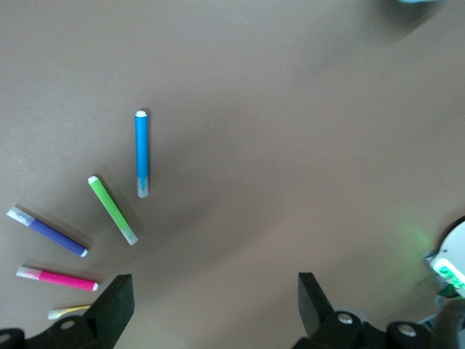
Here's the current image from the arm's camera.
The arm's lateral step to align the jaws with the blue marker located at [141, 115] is 11.2 cm left.
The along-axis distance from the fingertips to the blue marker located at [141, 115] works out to 23.0 cm.
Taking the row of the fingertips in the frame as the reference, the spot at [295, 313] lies below it.
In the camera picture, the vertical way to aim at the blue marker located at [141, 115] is up.
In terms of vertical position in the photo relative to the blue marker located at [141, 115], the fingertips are further down.
